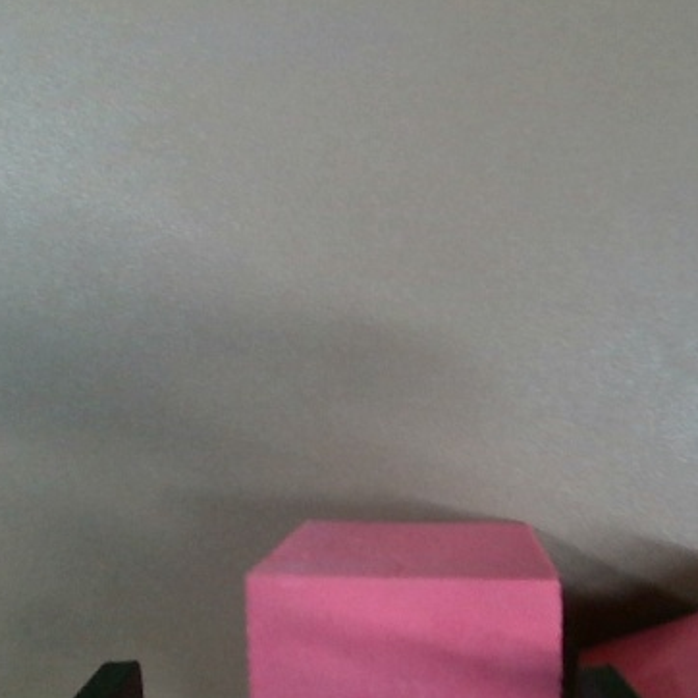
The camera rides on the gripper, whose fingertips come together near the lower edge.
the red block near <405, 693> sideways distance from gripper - right by 9 millimetres
